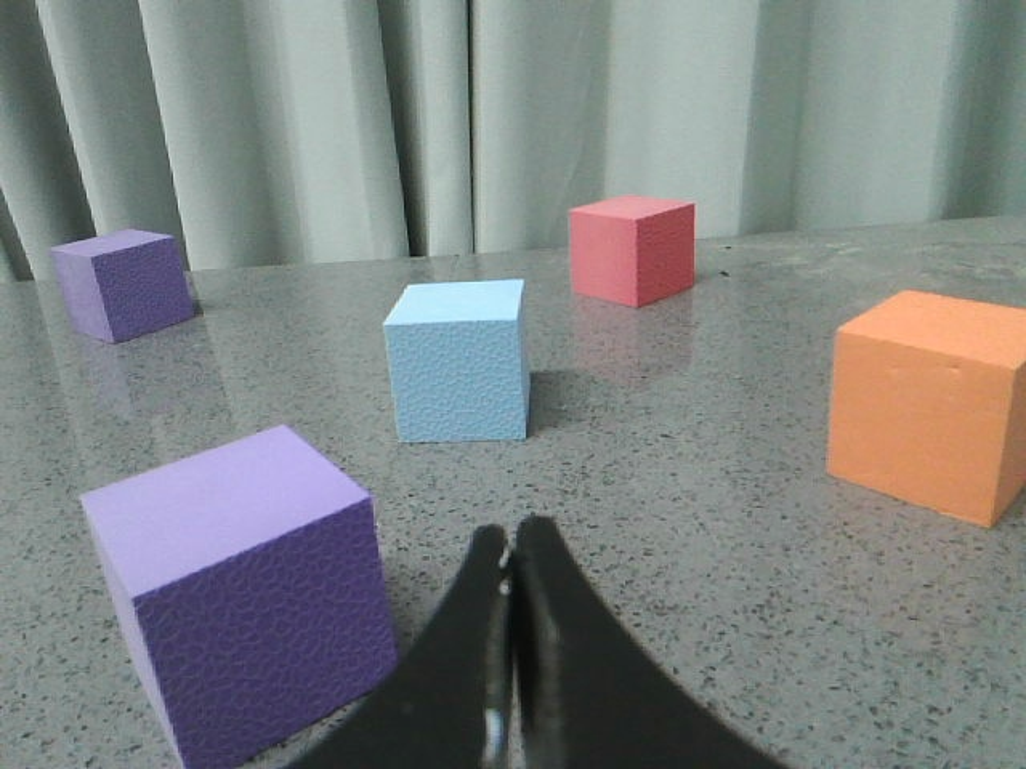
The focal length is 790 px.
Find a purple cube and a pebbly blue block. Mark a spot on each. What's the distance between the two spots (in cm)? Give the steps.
Purple cube: pixel (242, 595), depth ≈ 19.7 cm
Pebbly blue block: pixel (460, 361), depth ≈ 35.2 cm
Difference in the image plane ≈ 7.4 cm
Depth difference = 35.2 − 19.7 = 15.5 cm
Straight-line distance = √(difference in the image plane² + depth difference²) = √(7.4² + 15.5²) = 17.2 cm
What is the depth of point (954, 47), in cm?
63.1
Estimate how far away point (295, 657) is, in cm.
21.1
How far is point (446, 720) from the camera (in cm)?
6.8
